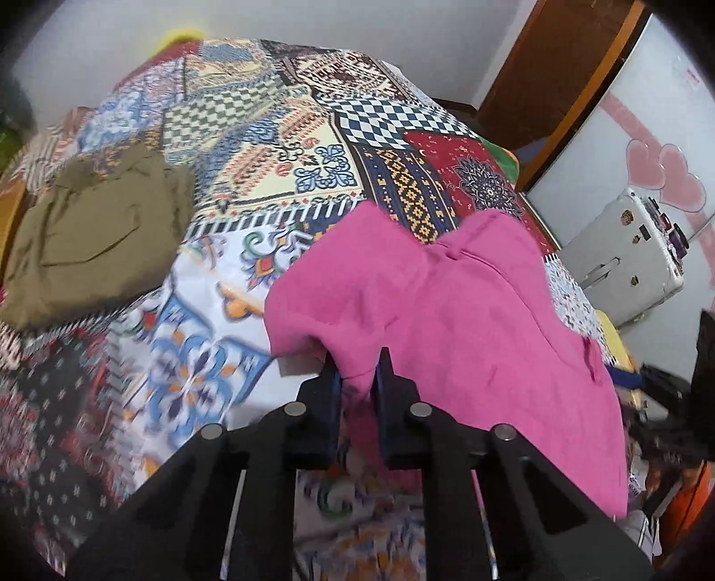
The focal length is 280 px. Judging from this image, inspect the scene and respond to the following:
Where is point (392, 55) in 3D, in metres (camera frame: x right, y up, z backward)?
(0.204, 1.407, -1.204)

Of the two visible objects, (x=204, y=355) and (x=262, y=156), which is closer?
(x=204, y=355)

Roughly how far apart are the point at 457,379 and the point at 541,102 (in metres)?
2.069

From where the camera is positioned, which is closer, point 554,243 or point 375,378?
point 375,378

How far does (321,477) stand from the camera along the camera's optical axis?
10.9cm

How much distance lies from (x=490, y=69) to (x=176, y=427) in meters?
2.491

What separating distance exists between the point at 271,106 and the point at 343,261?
0.885 ft

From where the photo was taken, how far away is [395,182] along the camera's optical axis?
231 mm

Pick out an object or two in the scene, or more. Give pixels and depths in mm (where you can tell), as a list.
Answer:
- white case (626,259)
- pink pants (447,313): 146 mm
- olive garment (98,242)
- patterned bedspread (286,148): 216 mm

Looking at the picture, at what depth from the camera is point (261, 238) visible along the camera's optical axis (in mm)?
189

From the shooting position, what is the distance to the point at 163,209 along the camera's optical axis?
19.0 cm

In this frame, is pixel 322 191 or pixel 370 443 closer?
pixel 370 443

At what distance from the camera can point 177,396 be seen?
0.419ft

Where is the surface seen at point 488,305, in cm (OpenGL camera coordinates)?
(7.9, -1.0, -15.5)

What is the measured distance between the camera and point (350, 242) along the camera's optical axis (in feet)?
0.524

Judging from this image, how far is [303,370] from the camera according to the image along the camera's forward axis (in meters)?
0.143

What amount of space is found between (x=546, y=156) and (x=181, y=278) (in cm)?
139.9

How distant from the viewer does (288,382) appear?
0.454 ft
